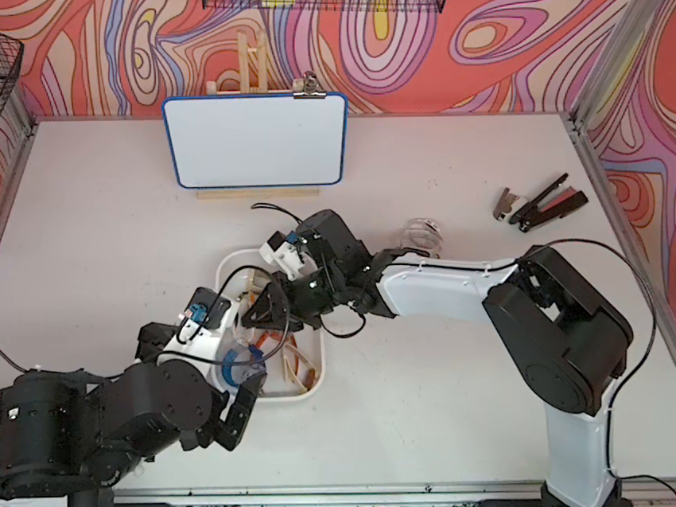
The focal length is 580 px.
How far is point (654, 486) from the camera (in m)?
0.675
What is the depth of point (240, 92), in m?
0.937
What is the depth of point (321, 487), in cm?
80.9
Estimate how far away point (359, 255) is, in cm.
76.8
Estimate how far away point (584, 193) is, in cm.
107.8
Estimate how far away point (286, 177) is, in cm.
104.9
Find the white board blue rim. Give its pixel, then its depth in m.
(214, 142), 0.988 m
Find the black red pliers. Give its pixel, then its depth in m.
(526, 213), 1.045 m
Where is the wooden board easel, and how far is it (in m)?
(249, 64), 0.906 m
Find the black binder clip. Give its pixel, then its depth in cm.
(309, 91), 90.8 cm
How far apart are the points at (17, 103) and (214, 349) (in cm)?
86.5
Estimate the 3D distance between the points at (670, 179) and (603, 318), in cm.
59.8
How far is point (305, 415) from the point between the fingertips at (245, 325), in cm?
15.5
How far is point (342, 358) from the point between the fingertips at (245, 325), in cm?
16.7
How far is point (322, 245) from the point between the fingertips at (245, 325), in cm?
21.1
